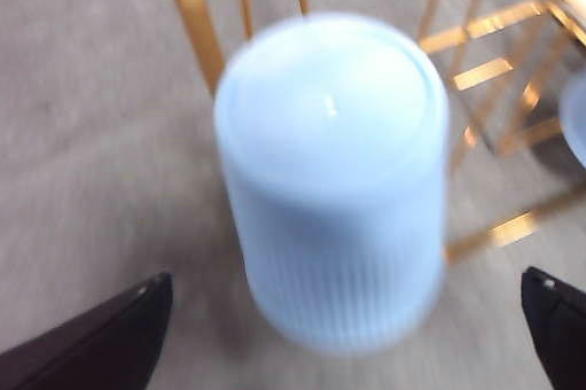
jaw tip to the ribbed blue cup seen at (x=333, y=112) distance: 4.5 cm
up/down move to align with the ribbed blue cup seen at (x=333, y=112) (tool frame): 4.2 cm up
